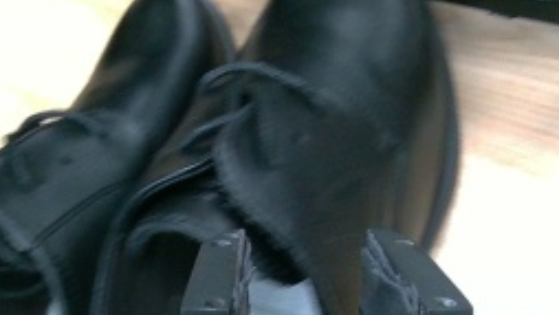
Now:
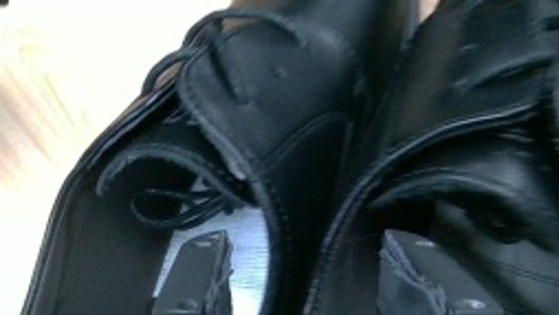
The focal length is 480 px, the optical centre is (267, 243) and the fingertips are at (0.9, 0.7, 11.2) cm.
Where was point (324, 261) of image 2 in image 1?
[97, 303]
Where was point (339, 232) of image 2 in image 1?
[107, 279]
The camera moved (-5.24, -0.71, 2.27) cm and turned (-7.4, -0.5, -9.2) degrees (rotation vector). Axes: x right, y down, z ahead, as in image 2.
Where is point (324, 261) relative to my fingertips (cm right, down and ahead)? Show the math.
Same point in image 1: (97, 303)
Lens distortion: small
With the camera's turn undone = (97, 303) rotated by (7.4, 0.5, 9.2) degrees = (100, 214)
Disparity in x = 100 - 324 = -224 px
Pixels from centre = 100 - 267 = -167 px
Depth = (focal length × move right - pixels from centre × move ahead) / disparity = (480 × (-5.24) - (-167) × 2.27) / (-224) = (-2515.2 - (-379.09)) / (-224) = -2136.11 / (-224) = 9.5 cm
Right of the camera = (x - centre x) × depth / focal length = (324 - 267) × 9.5 / 480 = 1.1 cm
Down from the camera = (y - centre y) × depth / focal length = (261 - 243) × 9.5 / 480 = 0.4 cm
From the fingertips = (right, down, depth) - fingertips = (1.1, 0.4, 9.5) - (0.9, 0.7, 11.2) = (0.2, -0.3, -1.7) cm
Between the fingers? yes
